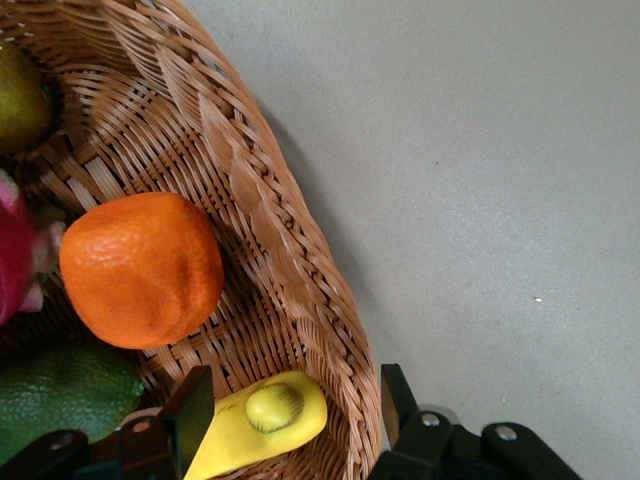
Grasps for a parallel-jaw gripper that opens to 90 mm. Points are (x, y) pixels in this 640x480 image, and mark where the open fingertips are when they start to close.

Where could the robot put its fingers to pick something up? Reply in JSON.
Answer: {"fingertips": [[146, 350], [152, 176]]}

